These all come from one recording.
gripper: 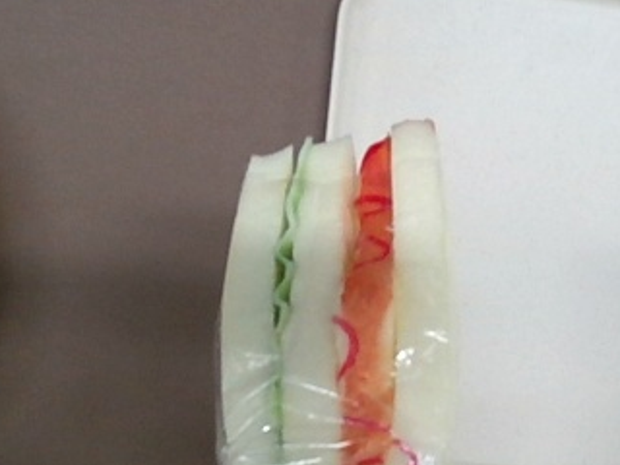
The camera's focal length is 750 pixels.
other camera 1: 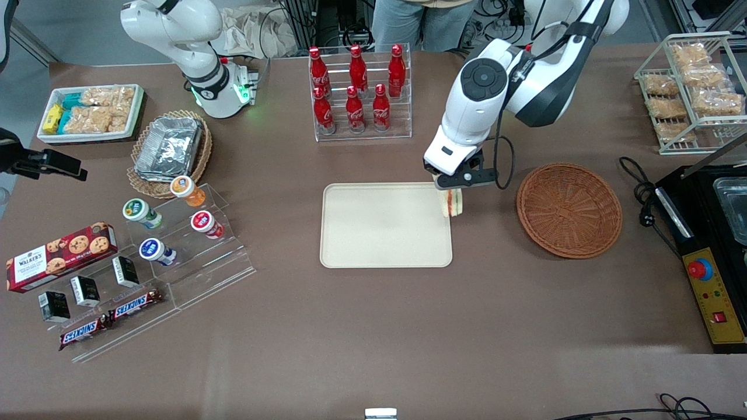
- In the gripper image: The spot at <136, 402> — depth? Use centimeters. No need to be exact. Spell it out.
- forty-one centimetres
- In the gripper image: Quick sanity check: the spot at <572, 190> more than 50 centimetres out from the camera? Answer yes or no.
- no
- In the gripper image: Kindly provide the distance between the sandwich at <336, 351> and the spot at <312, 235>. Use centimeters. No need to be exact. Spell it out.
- two centimetres
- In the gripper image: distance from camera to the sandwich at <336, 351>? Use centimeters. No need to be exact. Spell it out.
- twelve centimetres
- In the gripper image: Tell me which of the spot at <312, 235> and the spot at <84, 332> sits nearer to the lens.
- the spot at <312, 235>
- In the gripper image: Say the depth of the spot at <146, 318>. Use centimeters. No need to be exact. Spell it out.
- forty-one centimetres
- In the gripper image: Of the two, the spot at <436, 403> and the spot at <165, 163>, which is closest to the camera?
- the spot at <436, 403>
